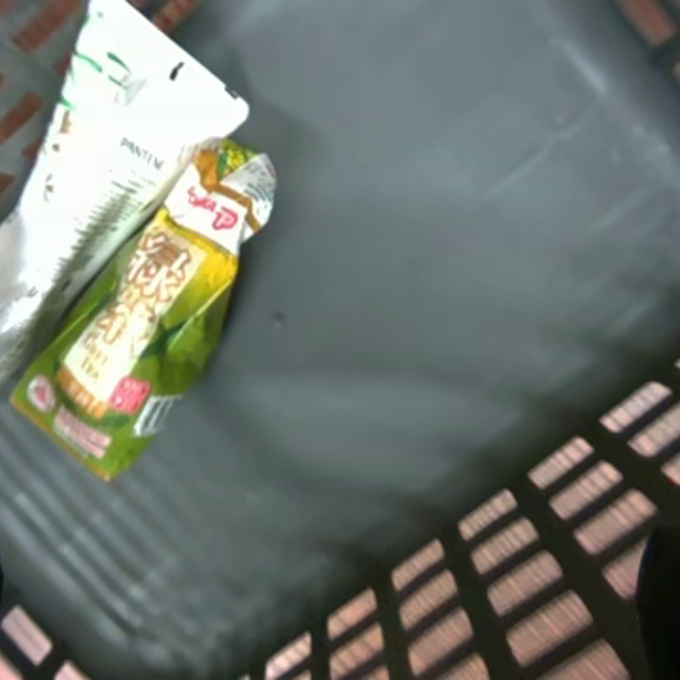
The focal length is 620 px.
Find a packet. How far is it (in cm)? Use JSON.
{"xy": [119, 367], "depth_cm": 22.6}
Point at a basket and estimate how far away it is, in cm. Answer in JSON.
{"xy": [363, 550], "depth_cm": 28.2}
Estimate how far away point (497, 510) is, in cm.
24.8
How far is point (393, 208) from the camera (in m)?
0.263
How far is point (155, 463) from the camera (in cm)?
28.8
